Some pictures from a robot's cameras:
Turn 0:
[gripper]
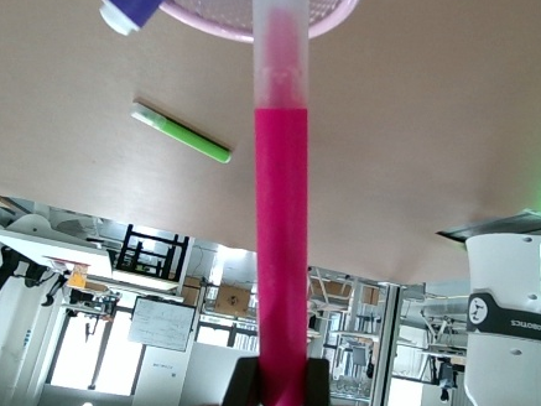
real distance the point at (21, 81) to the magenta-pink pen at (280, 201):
0.480 metres
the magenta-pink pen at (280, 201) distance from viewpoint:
0.130 metres
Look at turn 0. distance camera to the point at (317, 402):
0.127 metres
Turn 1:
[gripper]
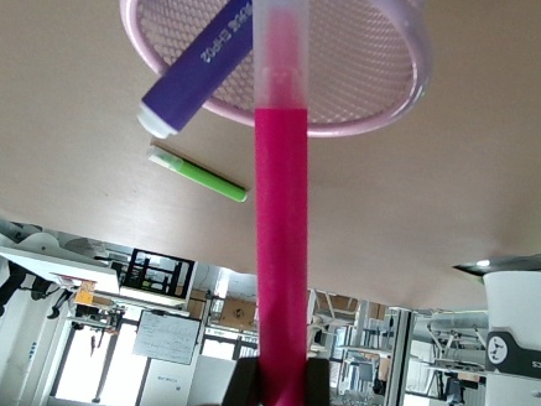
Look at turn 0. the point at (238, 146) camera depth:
0.567 metres
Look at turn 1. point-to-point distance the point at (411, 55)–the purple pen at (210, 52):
0.064 metres
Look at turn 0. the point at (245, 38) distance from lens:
0.197 metres
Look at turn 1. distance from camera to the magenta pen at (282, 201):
0.128 metres
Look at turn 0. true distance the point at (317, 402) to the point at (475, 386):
0.596 metres
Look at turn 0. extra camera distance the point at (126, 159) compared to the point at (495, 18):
0.420 metres
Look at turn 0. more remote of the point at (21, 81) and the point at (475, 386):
The point at (475, 386)
